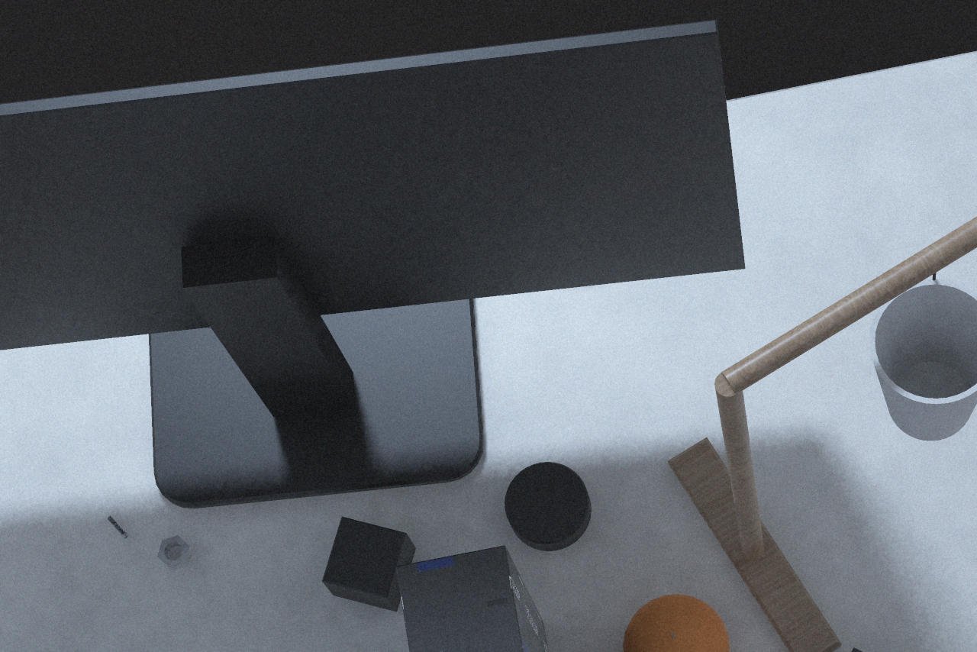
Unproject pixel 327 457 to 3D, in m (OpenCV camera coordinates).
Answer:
(-0.106, 0.086, 1.883)

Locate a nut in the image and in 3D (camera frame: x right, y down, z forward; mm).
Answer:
[166,548], at (-211, 146, 1881)

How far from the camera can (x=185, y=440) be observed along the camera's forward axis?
189.9cm

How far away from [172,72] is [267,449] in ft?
1.610

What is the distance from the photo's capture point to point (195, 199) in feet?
5.196

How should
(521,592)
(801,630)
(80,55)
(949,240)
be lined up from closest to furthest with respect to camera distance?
1. (949,240)
2. (521,592)
3. (801,630)
4. (80,55)

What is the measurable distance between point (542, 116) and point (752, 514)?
1.080ft

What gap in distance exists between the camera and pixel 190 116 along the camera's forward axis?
147.2cm

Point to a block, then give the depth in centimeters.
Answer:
[367,563], 182.2 centimeters

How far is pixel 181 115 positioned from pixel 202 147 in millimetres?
46

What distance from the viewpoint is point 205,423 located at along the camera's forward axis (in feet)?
6.235

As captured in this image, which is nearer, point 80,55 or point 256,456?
point 256,456

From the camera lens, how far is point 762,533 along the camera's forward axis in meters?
1.830

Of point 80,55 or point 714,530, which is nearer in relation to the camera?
point 714,530

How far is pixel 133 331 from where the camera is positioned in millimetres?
1791

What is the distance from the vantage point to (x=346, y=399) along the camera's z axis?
1870mm

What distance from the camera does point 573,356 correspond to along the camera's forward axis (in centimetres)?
189.4

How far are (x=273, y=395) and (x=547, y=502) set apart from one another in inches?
7.47

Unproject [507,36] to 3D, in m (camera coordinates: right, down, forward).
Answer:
(0.016, -0.234, 2.315)
